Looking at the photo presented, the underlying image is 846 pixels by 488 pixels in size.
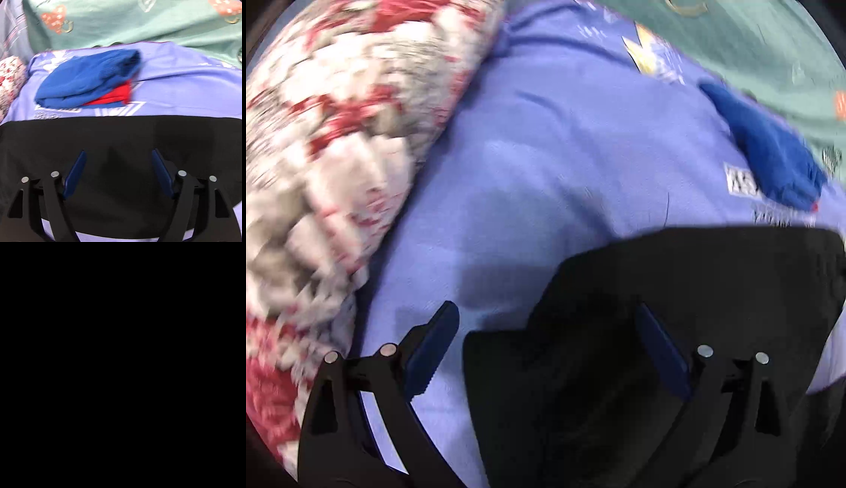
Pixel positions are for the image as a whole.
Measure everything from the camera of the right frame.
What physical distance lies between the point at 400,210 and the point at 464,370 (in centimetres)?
12.8

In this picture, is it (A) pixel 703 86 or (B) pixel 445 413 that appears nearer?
(B) pixel 445 413

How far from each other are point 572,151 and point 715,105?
25.1 centimetres

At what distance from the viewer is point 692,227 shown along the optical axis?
151mm

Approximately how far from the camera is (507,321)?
130 millimetres

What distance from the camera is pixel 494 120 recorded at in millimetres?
187

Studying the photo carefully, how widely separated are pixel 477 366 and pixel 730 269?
18.2 centimetres

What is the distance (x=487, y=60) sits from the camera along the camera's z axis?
22.8 cm

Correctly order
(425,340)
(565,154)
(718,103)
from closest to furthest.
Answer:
1. (425,340)
2. (565,154)
3. (718,103)

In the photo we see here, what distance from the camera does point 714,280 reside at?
12.8 cm

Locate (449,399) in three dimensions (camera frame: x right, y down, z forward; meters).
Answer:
(-0.058, 0.096, 0.106)

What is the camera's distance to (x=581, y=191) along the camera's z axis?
0.158 metres

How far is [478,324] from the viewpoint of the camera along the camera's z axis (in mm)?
128

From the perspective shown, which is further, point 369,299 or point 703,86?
point 703,86

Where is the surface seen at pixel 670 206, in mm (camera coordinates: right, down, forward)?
(99, -25, 162)

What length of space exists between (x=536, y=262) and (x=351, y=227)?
0.113 meters

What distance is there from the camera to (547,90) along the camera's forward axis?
19.9cm
